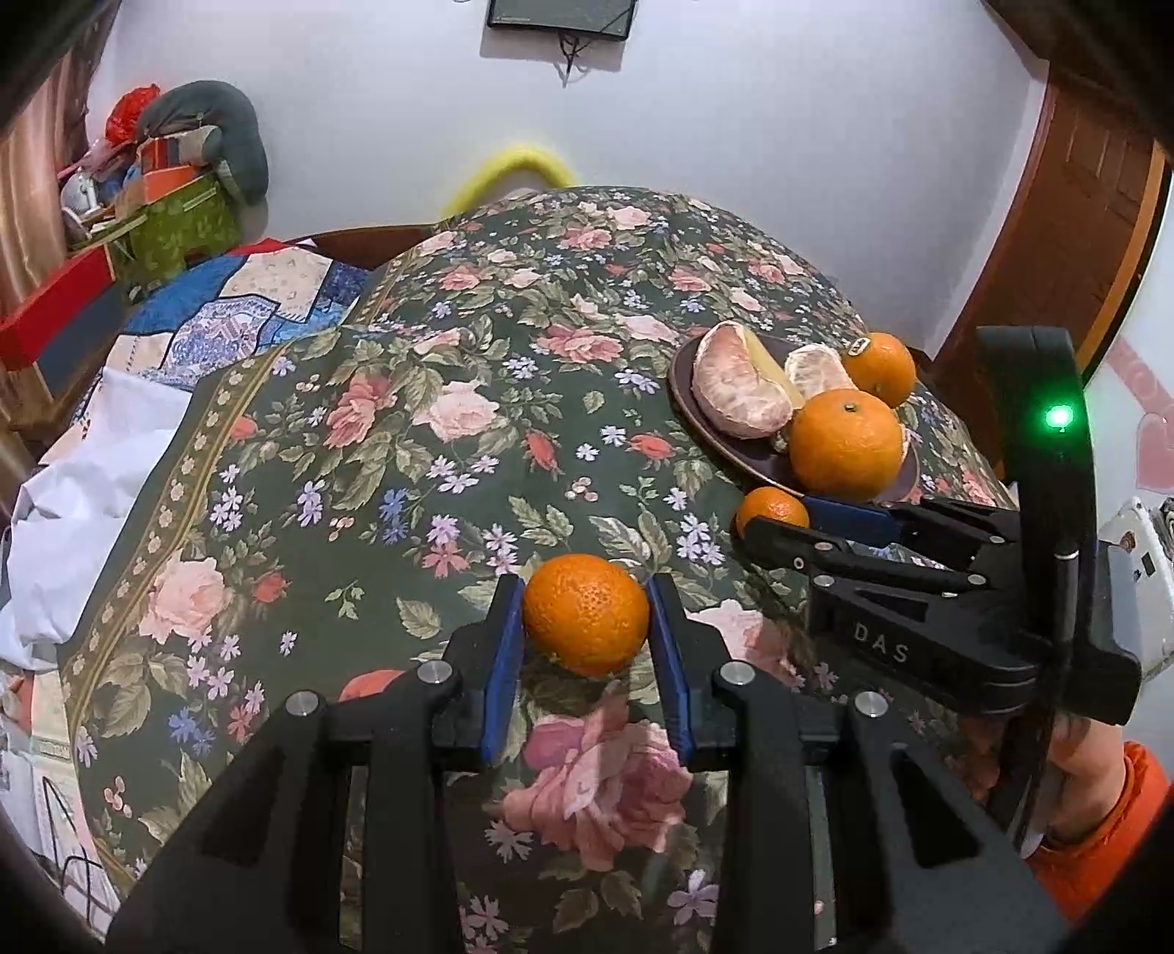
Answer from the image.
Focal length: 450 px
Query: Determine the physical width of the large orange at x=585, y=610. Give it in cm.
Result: around 3.2 centimetres
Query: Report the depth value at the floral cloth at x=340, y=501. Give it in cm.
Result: around 19.5 centimetres
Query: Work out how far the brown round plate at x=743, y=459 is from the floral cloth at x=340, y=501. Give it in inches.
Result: around 8.7 inches
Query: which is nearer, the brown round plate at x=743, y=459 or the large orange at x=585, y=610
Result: the large orange
